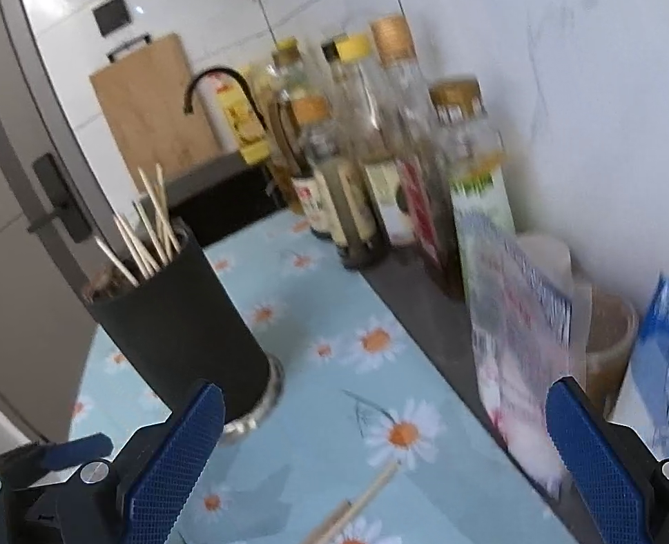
Input: If I'm looking through this camera, how far away is the spot at (425, 365), in metres?
Output: roughly 0.34 metres
Input: If I'm looking through this camera, how far away is the spot at (451, 344), in metres?
Output: roughly 0.35 metres
Input: If I'm looking through this camera, how far away is the spot at (279, 167), in metres?
Output: roughly 0.64 metres
Input: If I'm looking through this camera, how far away is the spot at (649, 521), in metres?
Output: roughly 0.05 metres
Input: If I'm looking through this camera, how far away is the spot at (377, 211), in metres?
Output: roughly 0.44 metres
